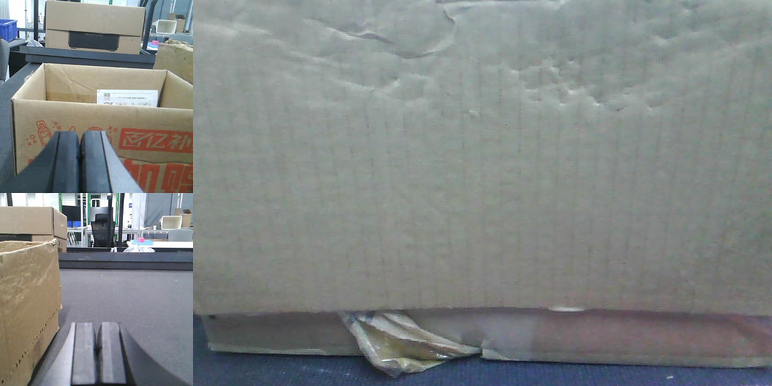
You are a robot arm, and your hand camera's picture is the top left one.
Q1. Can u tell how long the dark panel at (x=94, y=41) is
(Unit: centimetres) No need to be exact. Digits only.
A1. 25

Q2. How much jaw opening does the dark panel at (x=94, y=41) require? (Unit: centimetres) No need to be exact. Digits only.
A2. 7

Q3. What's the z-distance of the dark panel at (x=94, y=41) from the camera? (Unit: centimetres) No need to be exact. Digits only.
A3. 97

